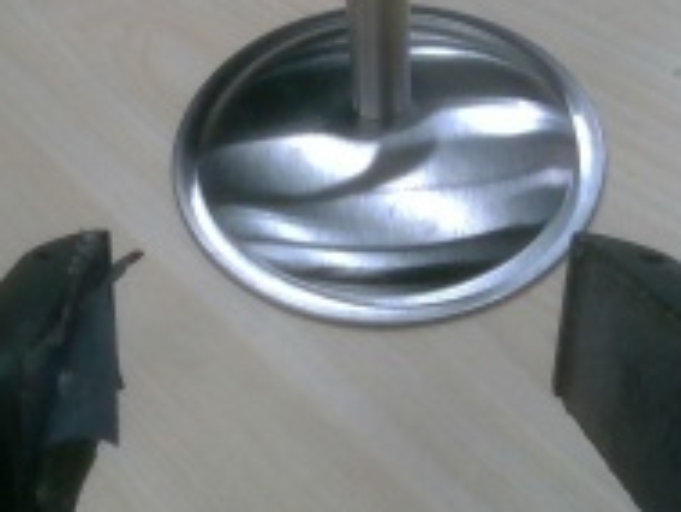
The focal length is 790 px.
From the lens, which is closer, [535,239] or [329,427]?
[329,427]

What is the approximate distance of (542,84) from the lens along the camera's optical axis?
0.920 feet

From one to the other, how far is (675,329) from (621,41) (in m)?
0.248

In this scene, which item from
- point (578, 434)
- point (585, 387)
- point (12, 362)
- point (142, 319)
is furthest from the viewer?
point (142, 319)

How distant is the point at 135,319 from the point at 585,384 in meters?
0.174

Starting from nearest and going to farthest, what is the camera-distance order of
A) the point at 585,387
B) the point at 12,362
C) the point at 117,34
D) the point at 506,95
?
the point at 12,362
the point at 585,387
the point at 506,95
the point at 117,34

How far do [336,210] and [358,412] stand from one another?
6.7cm

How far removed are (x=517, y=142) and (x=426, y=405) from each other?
0.097 m

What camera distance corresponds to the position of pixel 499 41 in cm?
29.1

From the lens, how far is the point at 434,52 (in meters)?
0.290

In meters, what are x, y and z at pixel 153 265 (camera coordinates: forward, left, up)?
(0.256, 0.062, -0.003)

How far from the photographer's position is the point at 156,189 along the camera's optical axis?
10.76 inches

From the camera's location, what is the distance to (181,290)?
250 millimetres

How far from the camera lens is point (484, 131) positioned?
0.270m

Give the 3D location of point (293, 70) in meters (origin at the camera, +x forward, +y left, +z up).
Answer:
(0.287, 0.018, 0.069)

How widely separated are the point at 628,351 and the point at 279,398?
0.151m

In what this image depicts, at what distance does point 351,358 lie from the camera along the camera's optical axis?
0.770 feet

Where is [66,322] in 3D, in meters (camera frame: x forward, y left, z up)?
(0.078, 0.028, -0.007)

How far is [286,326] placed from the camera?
24.1 centimetres

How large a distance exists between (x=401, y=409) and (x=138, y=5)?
0.212m

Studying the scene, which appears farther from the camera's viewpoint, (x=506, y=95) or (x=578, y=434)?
(x=506, y=95)

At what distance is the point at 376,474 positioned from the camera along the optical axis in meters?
0.215

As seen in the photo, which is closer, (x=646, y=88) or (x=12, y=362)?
(x=12, y=362)
